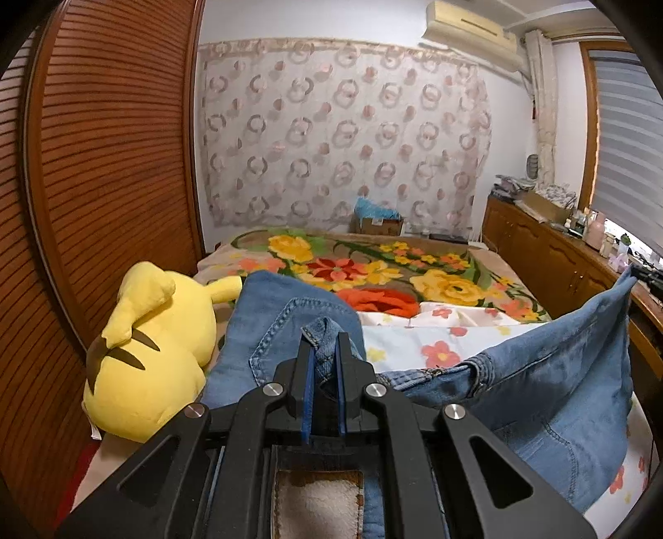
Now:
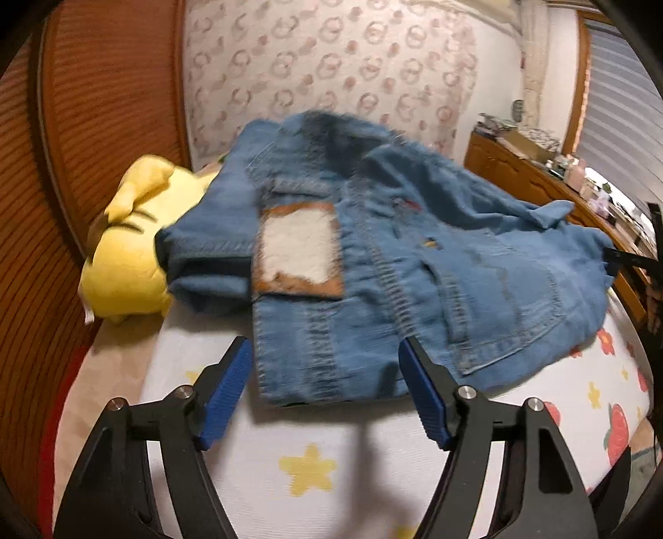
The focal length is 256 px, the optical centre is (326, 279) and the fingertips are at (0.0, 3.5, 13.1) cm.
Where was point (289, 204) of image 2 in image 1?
[305, 470]
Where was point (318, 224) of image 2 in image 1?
[340, 500]
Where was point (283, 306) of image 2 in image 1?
out of view
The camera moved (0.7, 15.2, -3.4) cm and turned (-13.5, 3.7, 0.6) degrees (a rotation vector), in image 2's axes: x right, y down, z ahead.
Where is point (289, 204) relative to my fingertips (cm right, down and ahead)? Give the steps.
In image 1: (305, 470)
Lens distortion: too large to triangulate
Depth: about 18.6 cm
Right of the camera: about -2.8 cm
Down from the camera: about -5.6 cm
Offset = (right, down, depth) - fingertips = (-2.8, -5.6, 18.6) - (0.0, 3.5, 13.1) = (-2.8, -9.1, 5.5) cm
Between the fingers? no
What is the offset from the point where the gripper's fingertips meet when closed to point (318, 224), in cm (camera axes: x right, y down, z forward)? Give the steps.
In image 1: (340, 500)
Lens distortion: too large to triangulate
Depth: about 17.9 cm
Right of the camera = (x - centre x) * depth / focal length = (318 - 326) * 17.9 / 256 = -0.6 cm
Down from the camera = (y - centre y) * depth / focal length = (224 - 279) * 17.9 / 256 = -3.8 cm
Offset = (right, down, depth) - fingertips = (-0.6, -3.8, 17.9) - (0.0, 3.5, 13.1) = (-0.6, -7.3, 4.8) cm
Between the fingers? no
